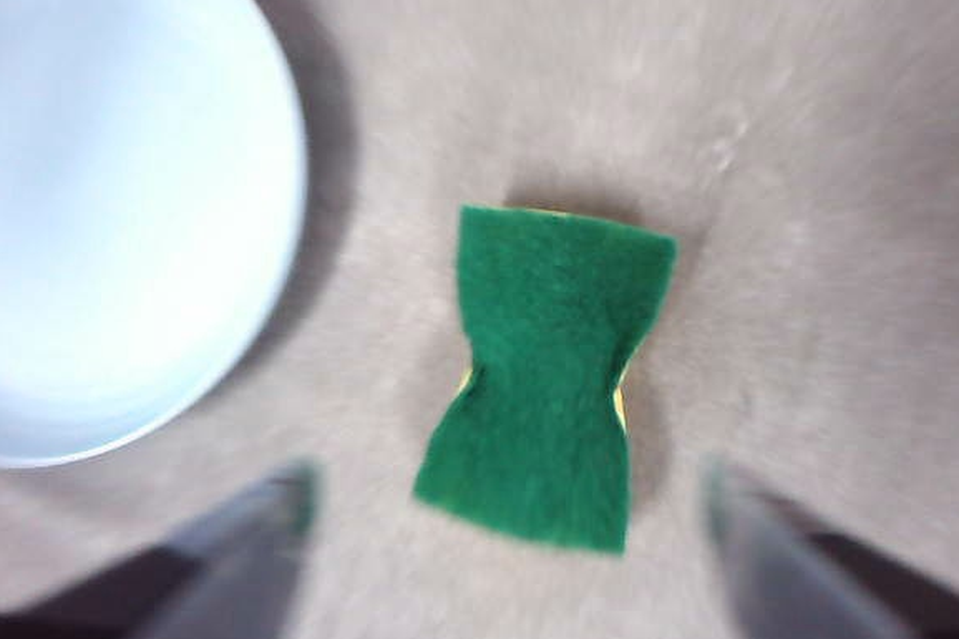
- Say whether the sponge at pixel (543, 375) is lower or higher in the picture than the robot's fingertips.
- The sponge at pixel (543, 375) is higher in the picture.
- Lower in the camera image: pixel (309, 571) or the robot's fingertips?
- Pixel (309, 571) is lower in the camera image.
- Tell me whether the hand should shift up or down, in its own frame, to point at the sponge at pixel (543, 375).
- You'd move down.
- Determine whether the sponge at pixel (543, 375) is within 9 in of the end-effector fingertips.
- Yes.
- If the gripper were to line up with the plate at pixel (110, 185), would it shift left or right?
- The plate at pixel (110, 185)? left.
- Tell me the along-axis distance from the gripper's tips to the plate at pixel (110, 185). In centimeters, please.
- Close to 16.7 cm.
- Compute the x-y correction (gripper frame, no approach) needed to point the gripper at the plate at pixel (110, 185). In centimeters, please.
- Shift 15.0 cm to the left and 2.1 cm up.
